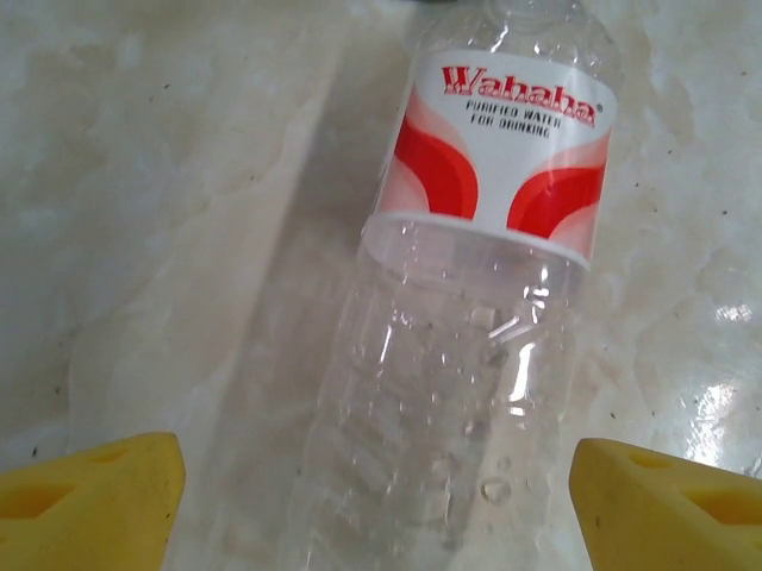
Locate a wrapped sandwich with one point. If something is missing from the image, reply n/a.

n/a

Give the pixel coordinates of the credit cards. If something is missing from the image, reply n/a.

n/a

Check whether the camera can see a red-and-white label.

yes

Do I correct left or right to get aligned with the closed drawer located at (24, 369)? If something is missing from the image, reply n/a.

n/a

